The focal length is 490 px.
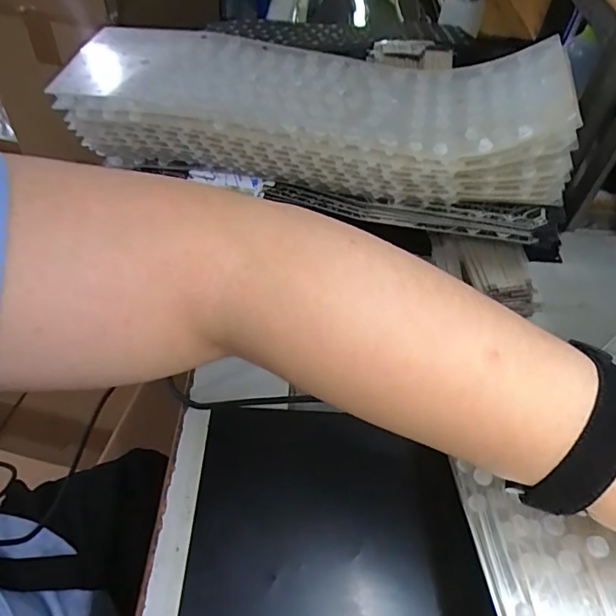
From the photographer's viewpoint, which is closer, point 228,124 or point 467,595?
point 467,595

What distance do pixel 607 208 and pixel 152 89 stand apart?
539 millimetres

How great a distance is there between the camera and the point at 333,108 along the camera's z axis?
0.398 meters

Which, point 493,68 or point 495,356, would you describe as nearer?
point 495,356

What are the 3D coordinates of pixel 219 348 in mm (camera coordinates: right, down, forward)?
(-42, 19, 228)

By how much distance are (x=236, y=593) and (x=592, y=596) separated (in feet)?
0.666

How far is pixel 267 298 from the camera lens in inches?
7.86

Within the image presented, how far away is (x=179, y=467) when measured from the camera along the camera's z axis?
356 mm

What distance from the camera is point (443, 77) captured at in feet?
1.426

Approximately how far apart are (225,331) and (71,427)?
116.2 cm

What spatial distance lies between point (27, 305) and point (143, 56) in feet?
1.079

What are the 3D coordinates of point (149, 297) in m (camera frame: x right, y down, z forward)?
(-0.062, -0.004, 0.191)

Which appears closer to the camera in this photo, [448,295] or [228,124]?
[448,295]

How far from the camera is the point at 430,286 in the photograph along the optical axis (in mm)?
214

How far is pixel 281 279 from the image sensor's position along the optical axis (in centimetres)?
20.0

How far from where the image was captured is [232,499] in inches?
13.68

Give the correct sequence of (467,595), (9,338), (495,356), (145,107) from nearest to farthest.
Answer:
(9,338), (495,356), (467,595), (145,107)

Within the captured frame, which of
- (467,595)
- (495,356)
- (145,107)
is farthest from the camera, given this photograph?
(145,107)

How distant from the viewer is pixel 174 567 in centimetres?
31.8

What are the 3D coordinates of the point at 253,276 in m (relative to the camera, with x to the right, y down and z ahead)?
(-0.022, -0.013, 0.198)

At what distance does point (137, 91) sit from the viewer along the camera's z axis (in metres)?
0.385

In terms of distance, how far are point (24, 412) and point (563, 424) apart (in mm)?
1314

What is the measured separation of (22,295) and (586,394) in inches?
9.00
